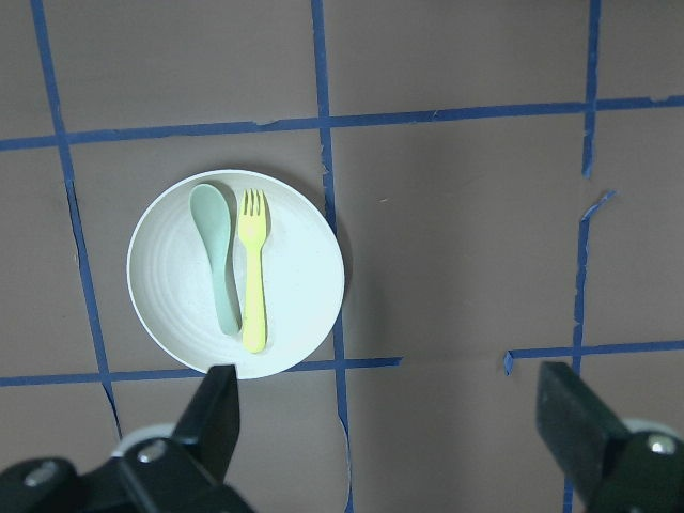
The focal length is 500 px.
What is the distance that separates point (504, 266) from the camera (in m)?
0.483

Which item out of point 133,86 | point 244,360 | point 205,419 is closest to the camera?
point 205,419

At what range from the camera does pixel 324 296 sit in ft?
1.578

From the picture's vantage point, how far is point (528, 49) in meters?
0.437

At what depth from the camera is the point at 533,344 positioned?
50.2 centimetres

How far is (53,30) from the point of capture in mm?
430

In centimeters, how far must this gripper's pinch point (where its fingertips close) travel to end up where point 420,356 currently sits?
35.6

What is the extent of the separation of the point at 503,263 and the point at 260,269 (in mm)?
234

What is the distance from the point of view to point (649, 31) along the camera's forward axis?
43.4cm

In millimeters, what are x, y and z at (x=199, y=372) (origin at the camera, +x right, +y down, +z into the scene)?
(-154, 120, 511)

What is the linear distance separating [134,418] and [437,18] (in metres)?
0.488

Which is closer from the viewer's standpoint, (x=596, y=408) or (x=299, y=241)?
(x=596, y=408)

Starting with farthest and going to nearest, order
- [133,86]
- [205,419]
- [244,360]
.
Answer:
[244,360]
[133,86]
[205,419]

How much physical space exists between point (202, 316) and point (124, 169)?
15.7 cm

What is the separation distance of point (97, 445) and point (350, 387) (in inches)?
10.80

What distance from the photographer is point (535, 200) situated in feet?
1.535

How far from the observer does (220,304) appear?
47.4 centimetres

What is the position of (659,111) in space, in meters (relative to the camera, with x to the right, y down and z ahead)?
(0.279, -0.129, 0.450)

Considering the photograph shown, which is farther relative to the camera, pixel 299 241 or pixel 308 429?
pixel 308 429

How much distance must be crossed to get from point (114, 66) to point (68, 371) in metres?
0.302

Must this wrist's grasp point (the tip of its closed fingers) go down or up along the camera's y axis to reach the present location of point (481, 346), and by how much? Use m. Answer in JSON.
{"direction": "down", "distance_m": 0.054}

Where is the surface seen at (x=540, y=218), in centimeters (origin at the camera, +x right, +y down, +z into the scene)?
(17.9, -3.4, 47.2)

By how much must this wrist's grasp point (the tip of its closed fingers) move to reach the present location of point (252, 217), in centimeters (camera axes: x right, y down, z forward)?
(-10.1, -7.3, 29.9)

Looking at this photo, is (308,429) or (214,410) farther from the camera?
(308,429)

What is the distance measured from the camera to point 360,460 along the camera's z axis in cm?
53.2

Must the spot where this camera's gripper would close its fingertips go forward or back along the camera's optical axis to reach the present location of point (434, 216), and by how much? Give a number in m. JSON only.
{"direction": "forward", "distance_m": 0.312}

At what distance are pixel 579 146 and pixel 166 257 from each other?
399 millimetres
